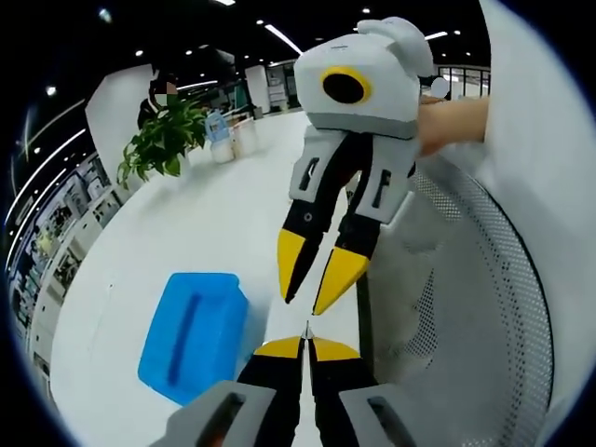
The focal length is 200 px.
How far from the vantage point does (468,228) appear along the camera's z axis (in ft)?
0.480

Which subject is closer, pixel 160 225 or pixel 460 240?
pixel 460 240

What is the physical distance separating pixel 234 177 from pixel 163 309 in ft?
1.507

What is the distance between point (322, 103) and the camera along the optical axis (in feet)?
0.312

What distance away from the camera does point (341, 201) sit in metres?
0.383

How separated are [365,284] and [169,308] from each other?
0.291 meters

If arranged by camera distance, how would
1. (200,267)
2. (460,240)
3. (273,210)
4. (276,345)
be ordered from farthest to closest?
(273,210) > (200,267) > (460,240) > (276,345)

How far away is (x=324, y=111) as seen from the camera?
0.336 ft

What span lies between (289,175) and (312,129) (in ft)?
1.258

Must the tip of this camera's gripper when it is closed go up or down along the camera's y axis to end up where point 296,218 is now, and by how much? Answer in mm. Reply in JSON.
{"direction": "up", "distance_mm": 74}

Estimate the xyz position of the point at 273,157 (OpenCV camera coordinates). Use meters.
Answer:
(-0.124, -0.285, 0.614)

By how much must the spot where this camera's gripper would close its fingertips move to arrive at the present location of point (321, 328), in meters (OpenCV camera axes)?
(0.011, 0.044, 0.102)

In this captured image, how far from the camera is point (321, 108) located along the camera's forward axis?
0.100 meters

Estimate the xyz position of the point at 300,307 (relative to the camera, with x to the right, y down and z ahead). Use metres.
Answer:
(-0.012, 0.084, 0.240)

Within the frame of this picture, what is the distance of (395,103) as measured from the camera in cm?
7.8

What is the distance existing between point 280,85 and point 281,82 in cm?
9.6

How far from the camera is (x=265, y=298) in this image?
10.09 inches

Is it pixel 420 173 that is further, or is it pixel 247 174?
pixel 247 174

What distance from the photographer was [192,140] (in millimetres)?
525

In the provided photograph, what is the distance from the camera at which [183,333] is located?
0.218 metres

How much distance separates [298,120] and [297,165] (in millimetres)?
1171

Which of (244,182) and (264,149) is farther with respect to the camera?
(264,149)

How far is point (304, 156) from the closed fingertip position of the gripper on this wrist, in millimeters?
122

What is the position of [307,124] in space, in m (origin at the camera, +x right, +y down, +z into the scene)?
(-0.011, -0.650, 0.946)

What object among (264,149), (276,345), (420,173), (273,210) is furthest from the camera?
(264,149)

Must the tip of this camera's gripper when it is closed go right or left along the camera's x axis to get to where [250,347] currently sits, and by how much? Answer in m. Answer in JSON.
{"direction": "left", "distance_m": 0.075}

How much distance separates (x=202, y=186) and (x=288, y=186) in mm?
323
